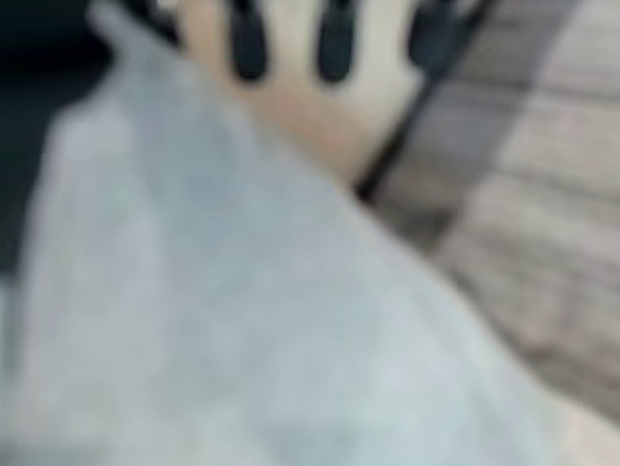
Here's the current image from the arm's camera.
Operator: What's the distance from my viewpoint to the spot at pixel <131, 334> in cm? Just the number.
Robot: 17.4
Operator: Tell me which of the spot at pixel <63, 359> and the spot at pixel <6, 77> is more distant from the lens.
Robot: spot at pixel <63, 359>
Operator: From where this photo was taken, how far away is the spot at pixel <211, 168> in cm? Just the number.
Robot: 20.4
